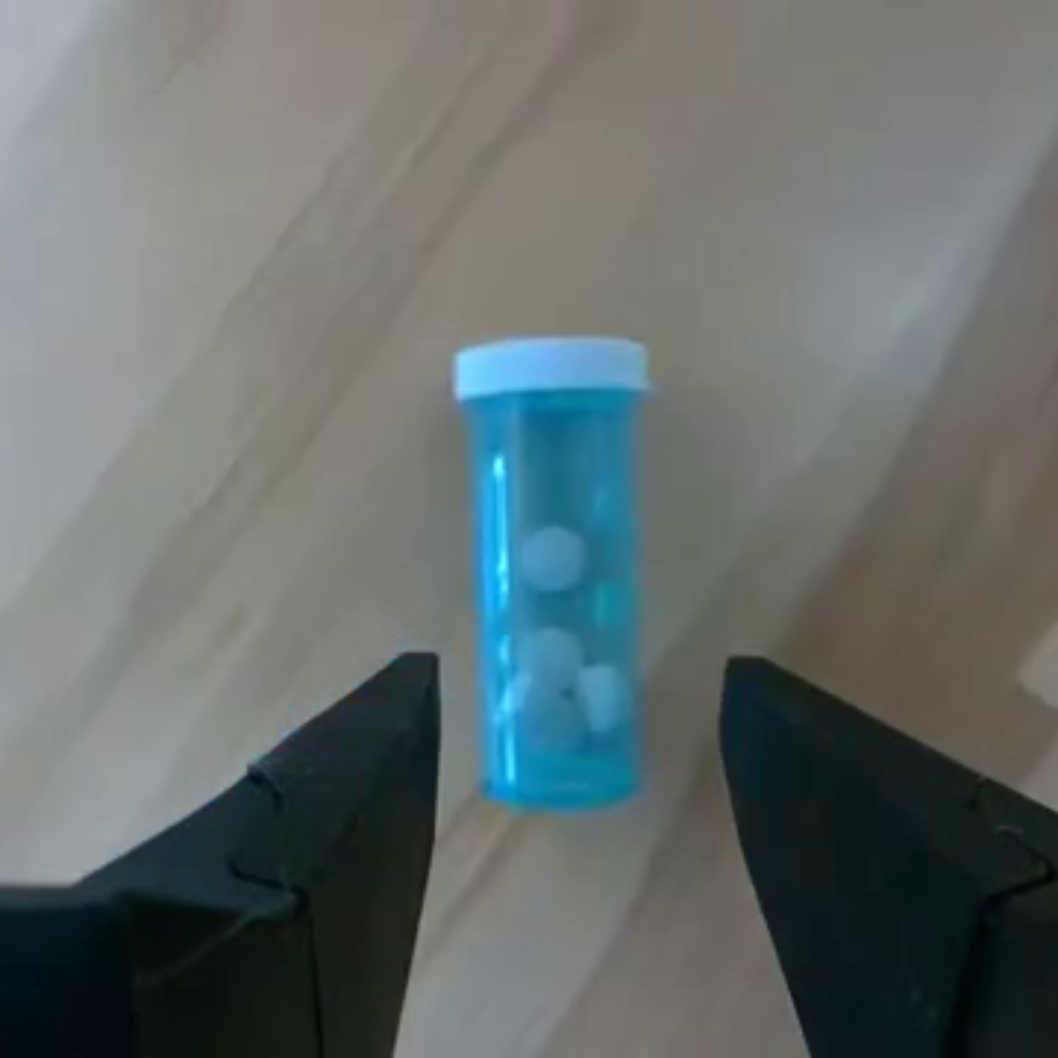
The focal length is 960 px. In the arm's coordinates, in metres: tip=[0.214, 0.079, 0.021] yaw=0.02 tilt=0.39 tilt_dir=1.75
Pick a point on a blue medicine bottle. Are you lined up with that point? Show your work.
Blue medicine bottle: pixel (556, 577)
Where the gripper would land: (596, 683)
Error right in the picture ≈ -0.006 m
Error up in the picture ≈ 0.014 m
Picture right, in the arm's axes = (cos(yaw), sin(yaw)) = (cos(0.02), sin(0.02)) = (1.000, 0.020)
Picture up, in the arm's axes = (-sin(yaw), cos(yaw)) = (-0.020, 1.000)
Move = error right × picture right + error up × picture up = -0.006 × (1.000, 0.020) + 0.014 × (-0.020, 1.000) = (-0.006, 0.014) m
Target = tip + move = (0.214, 0.079) + (-0.006, 0.014) = (0.208, 0.093) m
Length of the move = √((-0.006)² + 0.014²) = 0.015 m
Lined up (within 0.02 m)? 0.015 < 0.02, so yes
